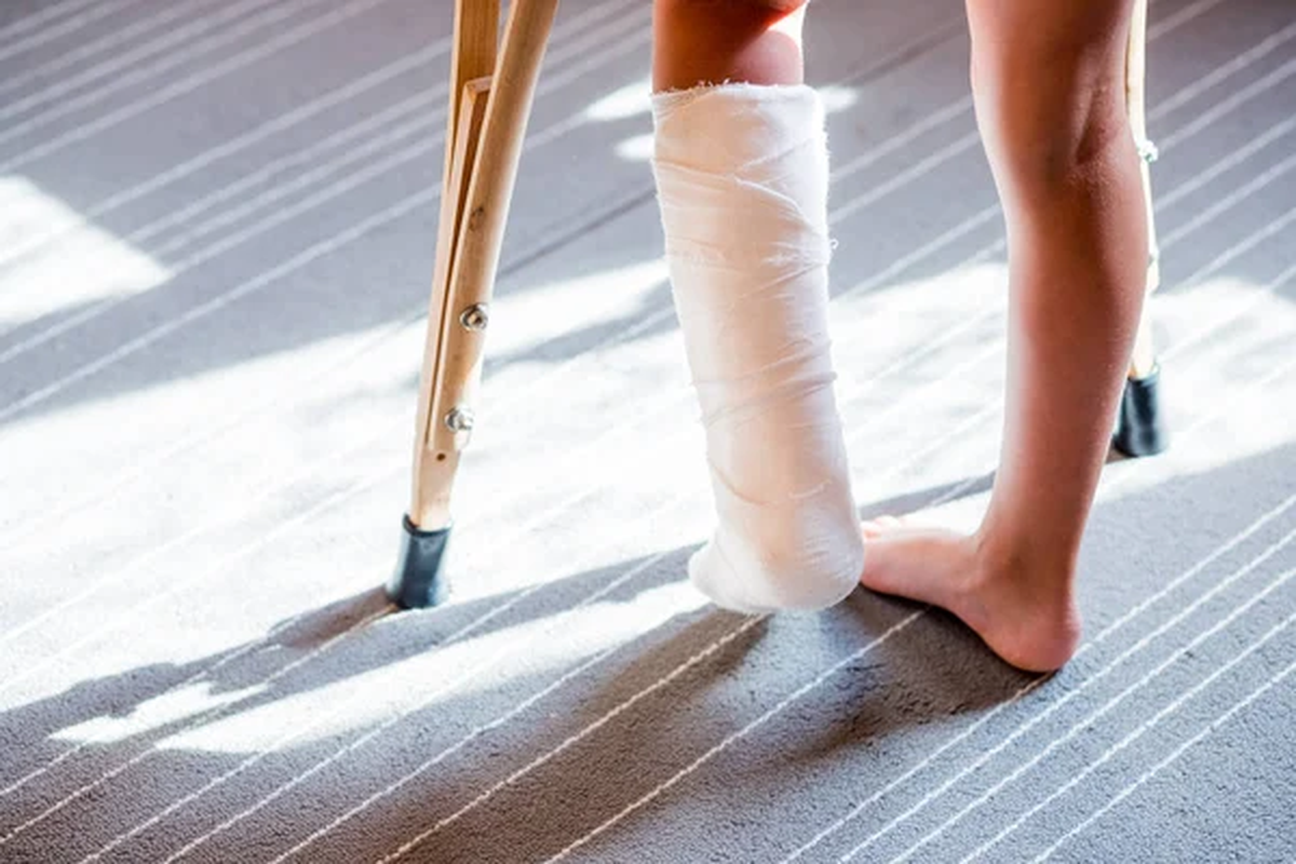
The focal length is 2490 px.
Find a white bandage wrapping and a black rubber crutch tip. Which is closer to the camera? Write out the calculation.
White bandage wrapping: at (761, 340), depth ≈ 132.2 cm
Black rubber crutch tip: at (420, 569), depth ≈ 154.9 cm
Depths: 132.2 < 154.9
Closer: white bandage wrapping
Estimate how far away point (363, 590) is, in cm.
158.3
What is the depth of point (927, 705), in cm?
149.6
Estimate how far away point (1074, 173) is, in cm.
133.5
